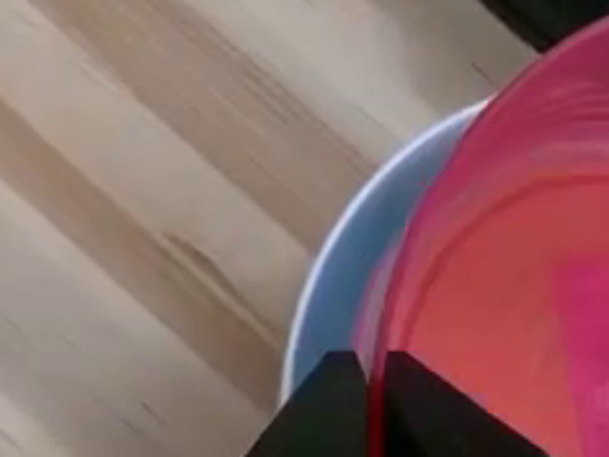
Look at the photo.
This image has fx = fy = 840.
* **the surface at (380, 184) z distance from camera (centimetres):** 20
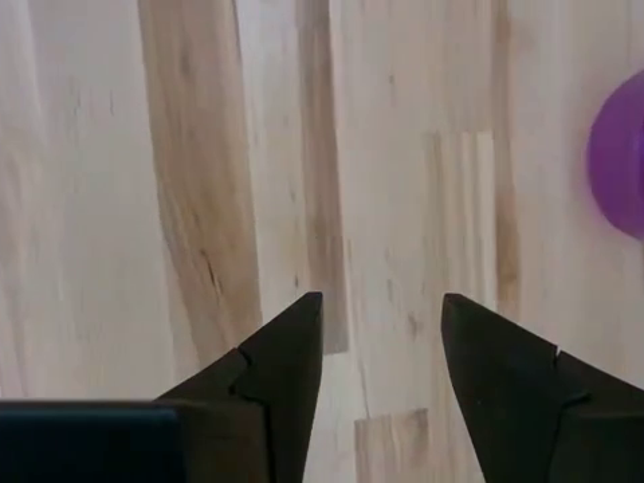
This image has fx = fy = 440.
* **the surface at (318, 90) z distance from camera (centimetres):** 22
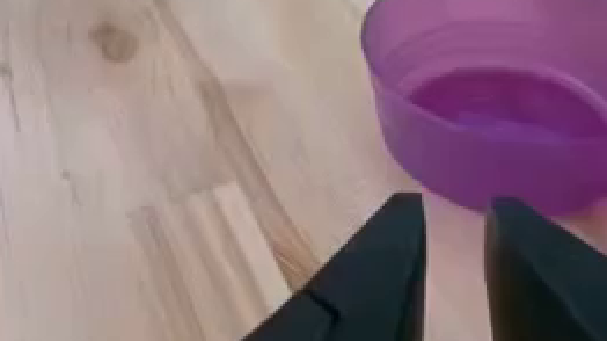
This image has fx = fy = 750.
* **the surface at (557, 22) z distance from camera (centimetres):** 32
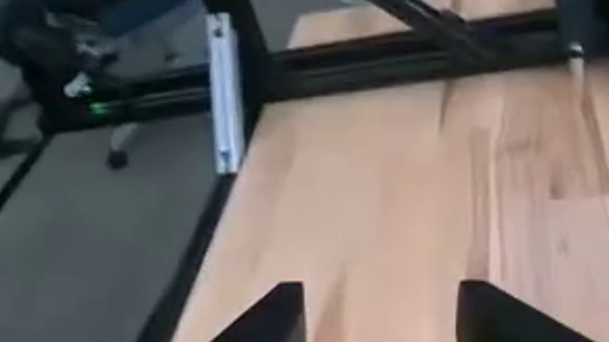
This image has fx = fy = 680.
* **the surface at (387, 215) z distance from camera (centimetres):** 55
